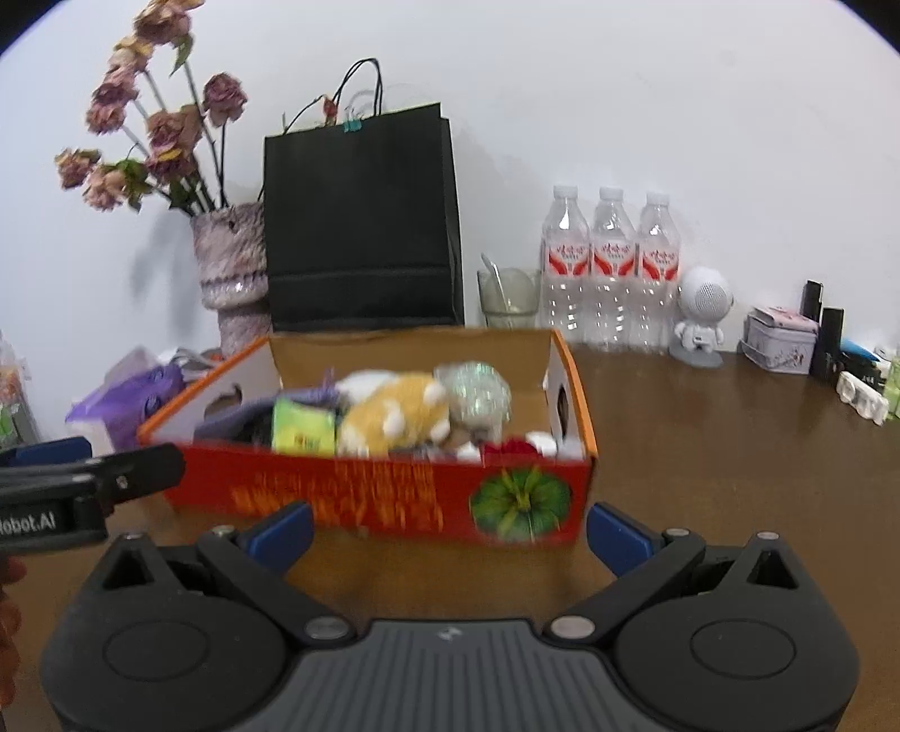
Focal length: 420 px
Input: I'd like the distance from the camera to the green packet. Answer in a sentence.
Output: The picture puts the green packet at a depth of 282 mm.
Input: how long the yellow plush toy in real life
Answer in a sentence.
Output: The length of the yellow plush toy is about 90 mm.
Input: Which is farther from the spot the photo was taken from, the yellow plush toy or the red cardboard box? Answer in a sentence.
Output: Comparing how far the yellow plush toy and the red cardboard box are from the camera, the farther is the yellow plush toy.
